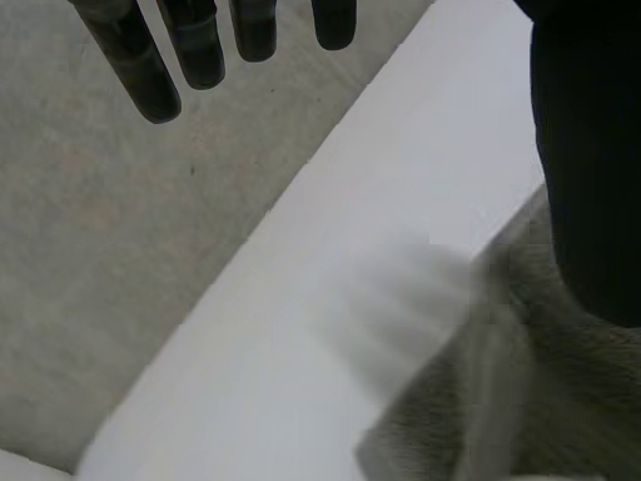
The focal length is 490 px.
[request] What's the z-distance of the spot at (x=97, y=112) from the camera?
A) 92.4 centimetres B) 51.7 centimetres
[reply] B)
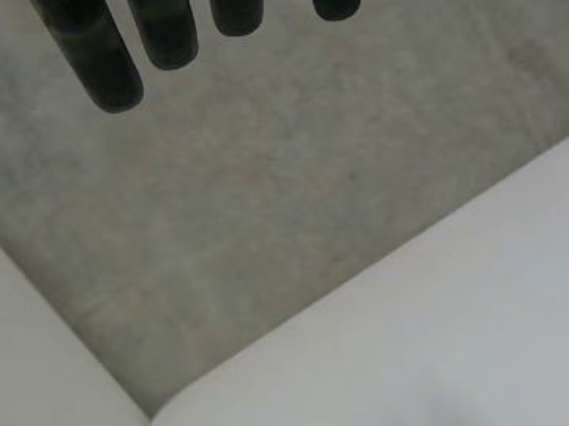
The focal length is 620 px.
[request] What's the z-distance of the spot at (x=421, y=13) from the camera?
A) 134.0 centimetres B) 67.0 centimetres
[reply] B)
